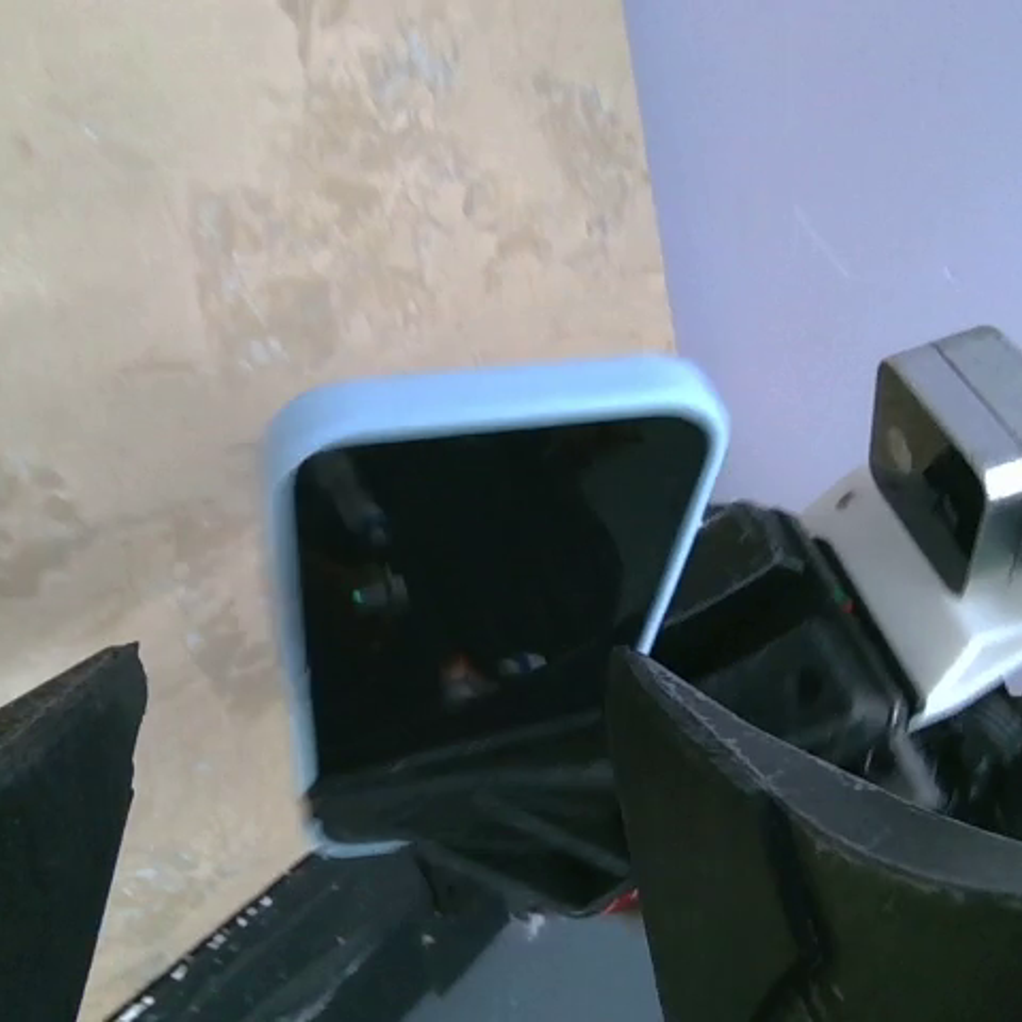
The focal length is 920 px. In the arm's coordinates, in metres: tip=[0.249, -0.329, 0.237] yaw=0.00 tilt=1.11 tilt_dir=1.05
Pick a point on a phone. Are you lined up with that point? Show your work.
Phone: pixel (473, 578)
Going straight down, the gripper lands at: (280, 657)
Error right in the picture ≈ 0.019 m
Error up in the picture ≈ 0.014 m
Picture right, in the arm's axes = (cos(yaw), sin(yaw)) = (cos(0.00), sin(0.00)) = (1.000, 0.000)
Picture up, in the arm's axes = (-sin(yaw), cos(yaw)) = (0.000, 1.000)
Move = error right × picture right + error up × picture up = 0.019 × (1.000, 0.000) + 0.014 × (0.000, 1.000) = (0.019, 0.014) m
Goal = tip + move = (0.249, -0.329) + (0.019, 0.014) = (0.268, -0.315) m
Length of the move = √(0.019² + 0.014²) = 0.024 m
Lined up (within 0.02 m)? 0.024 ≥ 0.02, so no
